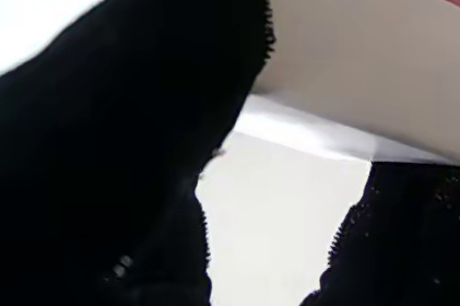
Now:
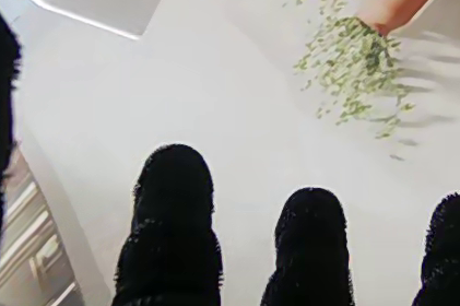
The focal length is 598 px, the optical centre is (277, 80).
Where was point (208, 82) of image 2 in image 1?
[328, 210]
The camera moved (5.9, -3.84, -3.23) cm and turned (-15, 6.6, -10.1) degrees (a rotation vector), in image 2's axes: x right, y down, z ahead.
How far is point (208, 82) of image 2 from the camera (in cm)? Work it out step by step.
In image 1: (328, 210)
Lens distortion: small
Without the rotation = (328, 210) rotated by (15, -6.6, 10.1) degrees = (249, 53)
Shift in x = 249 − 208 = 41 px
Pixels from centre = 249 − 277 = -28 px
Depth = (focal length × move right − pixels from centre × move ahead) / shift = (598 × 5.9 − (-28) × (-3.23)) / 41 = (3528.2 − 90.44) / 41 = 3437.76 / 41 = 83.8 cm
